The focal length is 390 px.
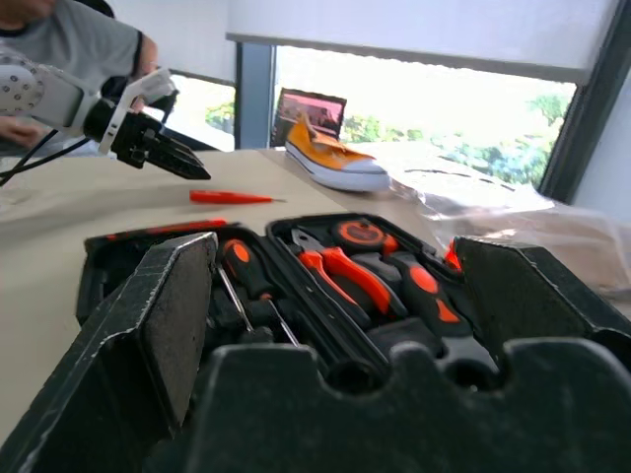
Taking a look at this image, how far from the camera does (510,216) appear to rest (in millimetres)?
469

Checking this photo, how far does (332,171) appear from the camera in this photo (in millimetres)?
583

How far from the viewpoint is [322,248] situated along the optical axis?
0.36m

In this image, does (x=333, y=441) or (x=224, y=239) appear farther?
(x=224, y=239)

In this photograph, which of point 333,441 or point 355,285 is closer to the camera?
point 333,441

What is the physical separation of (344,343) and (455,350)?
0.238 feet

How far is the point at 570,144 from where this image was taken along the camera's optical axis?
672 mm

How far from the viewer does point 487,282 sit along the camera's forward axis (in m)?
0.09

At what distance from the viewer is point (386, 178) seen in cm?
58.1

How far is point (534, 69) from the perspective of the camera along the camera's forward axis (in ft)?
1.99

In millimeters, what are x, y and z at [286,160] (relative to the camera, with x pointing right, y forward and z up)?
(-46, 739, 144)

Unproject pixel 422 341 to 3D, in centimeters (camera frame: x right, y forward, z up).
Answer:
(7.5, 26.1, -7.1)

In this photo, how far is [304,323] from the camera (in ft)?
0.88

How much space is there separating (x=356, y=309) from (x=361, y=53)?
695mm

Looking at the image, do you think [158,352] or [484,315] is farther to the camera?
[484,315]

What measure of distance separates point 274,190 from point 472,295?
48.7cm

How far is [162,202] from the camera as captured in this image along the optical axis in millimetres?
461

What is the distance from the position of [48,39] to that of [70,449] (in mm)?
1102

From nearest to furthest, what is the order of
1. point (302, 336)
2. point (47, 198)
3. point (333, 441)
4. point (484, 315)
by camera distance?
1. point (333, 441)
2. point (484, 315)
3. point (302, 336)
4. point (47, 198)

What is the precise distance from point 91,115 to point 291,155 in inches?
13.56

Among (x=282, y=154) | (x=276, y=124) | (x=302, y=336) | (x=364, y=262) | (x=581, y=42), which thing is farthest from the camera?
(x=276, y=124)

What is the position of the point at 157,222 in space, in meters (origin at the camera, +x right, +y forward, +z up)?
(-0.163, 0.413, 0.015)

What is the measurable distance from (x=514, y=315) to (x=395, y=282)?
0.25 meters
